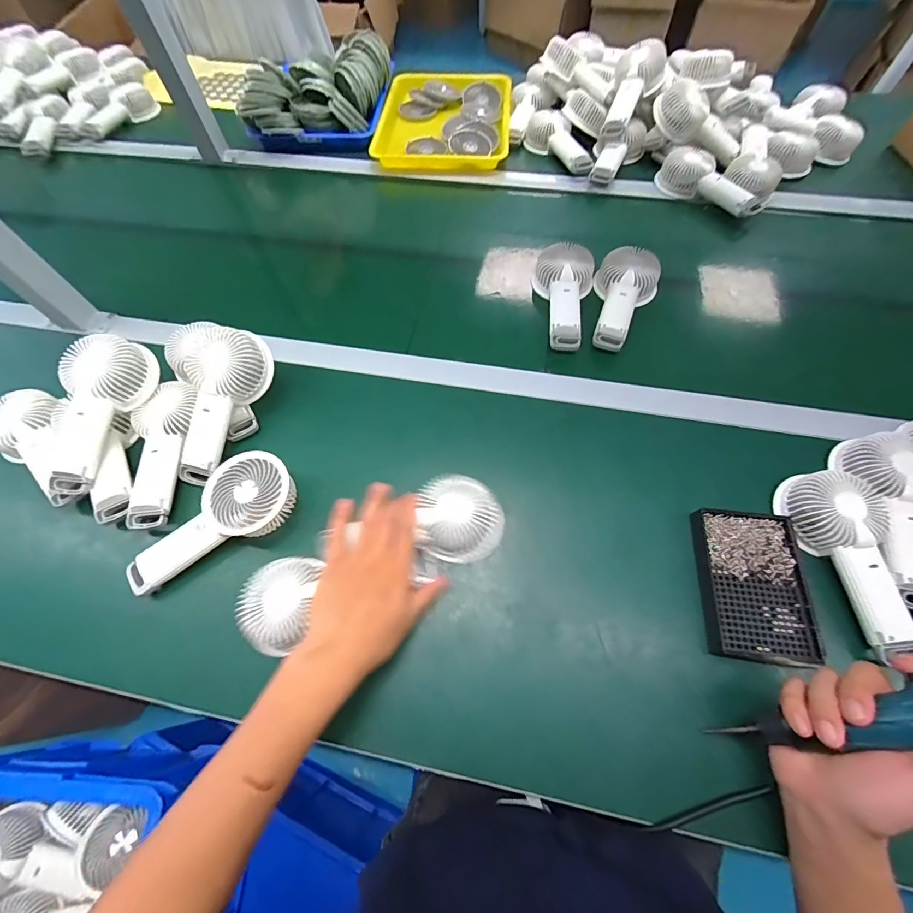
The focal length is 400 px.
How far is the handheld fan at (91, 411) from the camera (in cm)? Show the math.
Endpoints: (146, 347), (52, 490)
True span ≈ 18.9 cm
Apparent span = √((146 - 52)² + (490 - 347)²) = 171 px
Depth = focal length × true span / apparent span = 400 × 18.9 / 171 = 44.2 cm
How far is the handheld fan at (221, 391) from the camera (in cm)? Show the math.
Endpoints: (194, 332), (202, 484)
True span ≈ 17.7 cm
Apparent span = √((202 - 194)² + (484 - 332)²) = 152 px
Depth = focal length × true span / apparent span = 400 × 17.7 / 152 = 46.6 cm
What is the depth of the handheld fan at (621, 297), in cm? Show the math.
Endpoints: (635, 246), (610, 352)
True span ≈ 15.0 cm
Apparent span = √((635 - 610)² + (352 - 246)²) = 109 px
Depth = focal length × true span / apparent span = 400 × 15.0 / 109 = 55.0 cm
